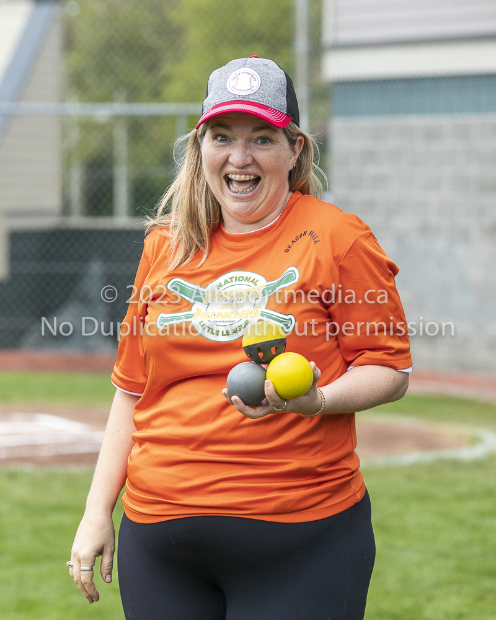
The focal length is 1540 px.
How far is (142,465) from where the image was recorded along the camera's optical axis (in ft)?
12.2

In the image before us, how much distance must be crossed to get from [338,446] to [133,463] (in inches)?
20.7

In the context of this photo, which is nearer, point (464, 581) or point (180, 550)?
point (180, 550)

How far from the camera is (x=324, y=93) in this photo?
22.6 meters

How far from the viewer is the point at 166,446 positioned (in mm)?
3656

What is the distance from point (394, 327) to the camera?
144 inches

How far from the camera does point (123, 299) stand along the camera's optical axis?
23937 millimetres

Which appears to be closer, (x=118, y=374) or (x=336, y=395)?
(x=336, y=395)

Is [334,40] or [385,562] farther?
[334,40]

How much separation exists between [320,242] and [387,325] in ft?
0.83

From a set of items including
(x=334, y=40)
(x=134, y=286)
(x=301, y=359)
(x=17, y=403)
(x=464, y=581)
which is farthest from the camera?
(x=334, y=40)

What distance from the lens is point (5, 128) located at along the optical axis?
2691cm

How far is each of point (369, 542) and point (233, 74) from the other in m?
1.19

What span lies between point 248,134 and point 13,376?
704 inches

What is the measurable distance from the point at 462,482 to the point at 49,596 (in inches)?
178

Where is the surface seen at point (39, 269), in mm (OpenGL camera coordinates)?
(-3377, 657, -24891)

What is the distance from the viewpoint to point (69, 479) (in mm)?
12078

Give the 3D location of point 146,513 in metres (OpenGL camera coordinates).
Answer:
(-0.24, -0.48, -3.65)

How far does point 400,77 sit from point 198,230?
19.5 meters

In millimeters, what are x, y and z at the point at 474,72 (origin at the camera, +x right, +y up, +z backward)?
(3322, 3486, -22547)

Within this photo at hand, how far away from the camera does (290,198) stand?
154 inches

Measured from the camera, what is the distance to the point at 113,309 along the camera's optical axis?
24250 millimetres

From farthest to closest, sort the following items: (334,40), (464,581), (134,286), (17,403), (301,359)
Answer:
1. (334,40)
2. (17,403)
3. (464,581)
4. (134,286)
5. (301,359)
